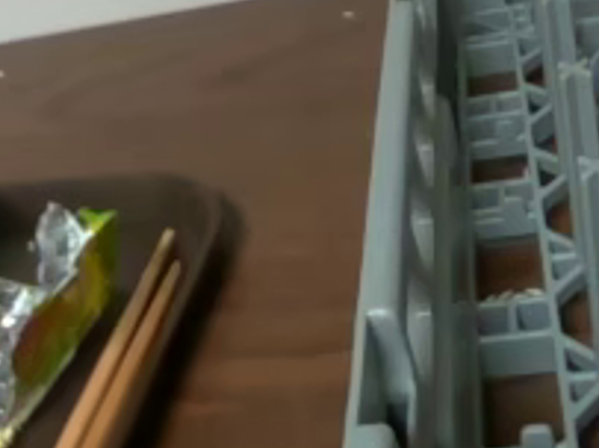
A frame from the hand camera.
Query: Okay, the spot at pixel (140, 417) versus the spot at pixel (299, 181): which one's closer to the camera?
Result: Should be the spot at pixel (140, 417).
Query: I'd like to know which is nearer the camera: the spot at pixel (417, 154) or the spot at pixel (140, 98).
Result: That's the spot at pixel (417, 154).
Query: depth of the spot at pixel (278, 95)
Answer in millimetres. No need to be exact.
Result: Around 502 millimeters.
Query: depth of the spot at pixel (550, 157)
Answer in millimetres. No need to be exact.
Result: Its depth is about 382 millimeters.
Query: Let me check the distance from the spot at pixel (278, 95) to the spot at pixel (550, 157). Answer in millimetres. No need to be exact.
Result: Somewhere around 170 millimeters.
